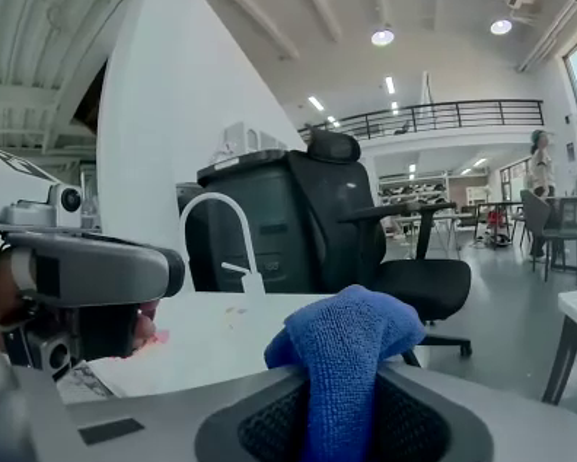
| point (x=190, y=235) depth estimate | 128 centimeters |
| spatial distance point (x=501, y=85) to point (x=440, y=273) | 683 centimeters |
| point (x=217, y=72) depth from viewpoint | 232 centimeters |
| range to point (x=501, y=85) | 348 centimeters |
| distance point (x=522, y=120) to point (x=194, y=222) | 715 centimeters |
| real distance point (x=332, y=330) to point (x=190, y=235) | 133 centimeters |
